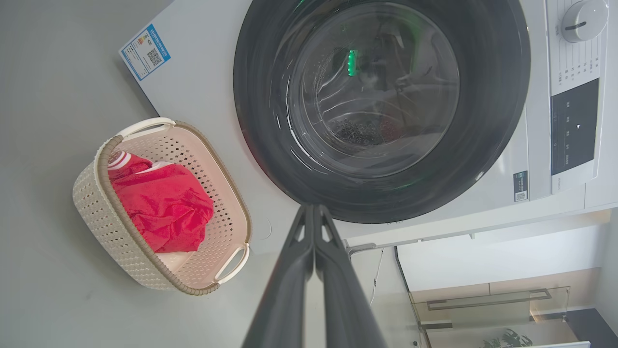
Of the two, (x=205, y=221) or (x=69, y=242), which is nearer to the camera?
(x=69, y=242)

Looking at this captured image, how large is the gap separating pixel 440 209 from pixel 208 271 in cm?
47.1

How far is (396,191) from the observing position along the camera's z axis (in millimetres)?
444

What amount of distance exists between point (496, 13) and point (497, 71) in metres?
0.075

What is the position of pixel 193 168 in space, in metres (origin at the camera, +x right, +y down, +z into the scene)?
(-0.246, -0.033, 0.498)

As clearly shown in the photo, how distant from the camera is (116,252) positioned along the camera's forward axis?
35.9 cm

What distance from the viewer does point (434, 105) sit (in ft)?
1.322

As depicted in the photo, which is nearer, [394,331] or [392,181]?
[392,181]

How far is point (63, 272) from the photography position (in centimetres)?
33.4

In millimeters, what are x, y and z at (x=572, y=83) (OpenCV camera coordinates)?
(416, -161, 351)

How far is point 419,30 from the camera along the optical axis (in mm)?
362

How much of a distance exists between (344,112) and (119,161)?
38.6 centimetres

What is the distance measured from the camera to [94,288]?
0.370 metres

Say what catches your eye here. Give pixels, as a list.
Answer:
- clothes [164,208]
- door [381,106]
- basket [96,212]

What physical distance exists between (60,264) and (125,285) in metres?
0.111

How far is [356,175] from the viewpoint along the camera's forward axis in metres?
0.476

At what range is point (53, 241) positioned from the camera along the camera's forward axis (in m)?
0.329

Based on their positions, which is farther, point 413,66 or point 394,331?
point 394,331
